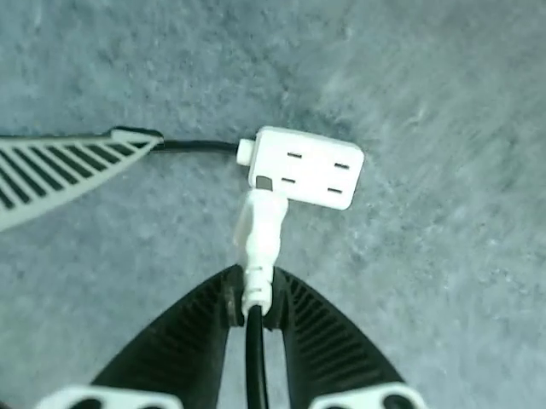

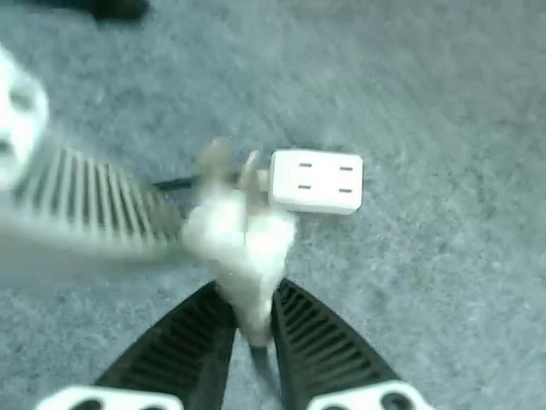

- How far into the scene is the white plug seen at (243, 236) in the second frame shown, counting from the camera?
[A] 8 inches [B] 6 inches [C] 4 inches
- [C]
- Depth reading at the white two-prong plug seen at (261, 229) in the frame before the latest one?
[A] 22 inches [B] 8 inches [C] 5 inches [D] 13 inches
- [C]
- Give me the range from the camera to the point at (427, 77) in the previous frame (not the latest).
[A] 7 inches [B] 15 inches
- [A]
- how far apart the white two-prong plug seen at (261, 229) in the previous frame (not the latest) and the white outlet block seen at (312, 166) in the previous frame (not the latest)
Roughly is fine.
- 2 inches.
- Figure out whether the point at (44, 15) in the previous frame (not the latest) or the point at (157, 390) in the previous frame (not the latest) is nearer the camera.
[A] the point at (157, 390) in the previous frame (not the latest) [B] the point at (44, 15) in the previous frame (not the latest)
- [A]
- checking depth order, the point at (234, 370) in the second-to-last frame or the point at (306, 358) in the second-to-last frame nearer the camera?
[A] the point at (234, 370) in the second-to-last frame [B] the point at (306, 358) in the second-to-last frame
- [B]
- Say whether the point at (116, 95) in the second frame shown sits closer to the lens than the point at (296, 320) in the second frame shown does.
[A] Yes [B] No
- [B]
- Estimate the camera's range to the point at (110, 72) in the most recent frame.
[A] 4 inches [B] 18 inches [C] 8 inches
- [C]
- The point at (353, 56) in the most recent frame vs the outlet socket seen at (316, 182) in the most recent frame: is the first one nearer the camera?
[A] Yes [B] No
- [B]
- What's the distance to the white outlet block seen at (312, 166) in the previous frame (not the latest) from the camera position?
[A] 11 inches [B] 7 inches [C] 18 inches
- [B]
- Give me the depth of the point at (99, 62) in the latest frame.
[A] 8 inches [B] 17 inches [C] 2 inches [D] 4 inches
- [A]
